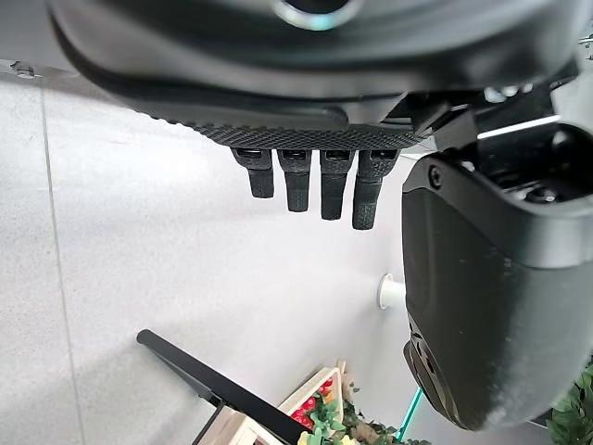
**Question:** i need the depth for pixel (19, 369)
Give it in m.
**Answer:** The depth is 0.448 metres.

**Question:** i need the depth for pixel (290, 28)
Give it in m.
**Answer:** The depth is 0.042 metres.

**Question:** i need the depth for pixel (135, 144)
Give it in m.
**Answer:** The depth is 0.565 metres.

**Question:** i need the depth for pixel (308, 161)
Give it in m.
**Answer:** The depth is 0.139 metres.

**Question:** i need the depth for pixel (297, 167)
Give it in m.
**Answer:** The depth is 0.142 metres.

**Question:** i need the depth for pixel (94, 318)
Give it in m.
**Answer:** The depth is 0.533 metres.

